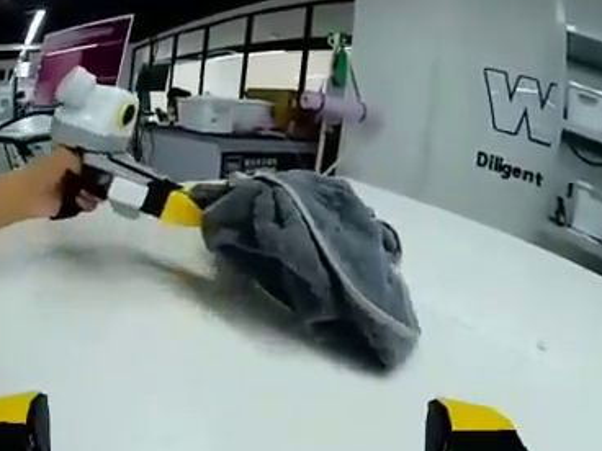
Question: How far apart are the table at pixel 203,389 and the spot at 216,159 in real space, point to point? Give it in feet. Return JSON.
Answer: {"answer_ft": 6.7}

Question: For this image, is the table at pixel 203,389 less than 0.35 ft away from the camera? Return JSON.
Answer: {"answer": false}

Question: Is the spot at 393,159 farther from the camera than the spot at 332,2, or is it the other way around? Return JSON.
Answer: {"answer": "spot at 332,2"}

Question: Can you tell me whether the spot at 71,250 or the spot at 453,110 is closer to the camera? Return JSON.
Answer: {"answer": "spot at 71,250"}

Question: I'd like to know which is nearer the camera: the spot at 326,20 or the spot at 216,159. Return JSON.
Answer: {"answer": "spot at 216,159"}

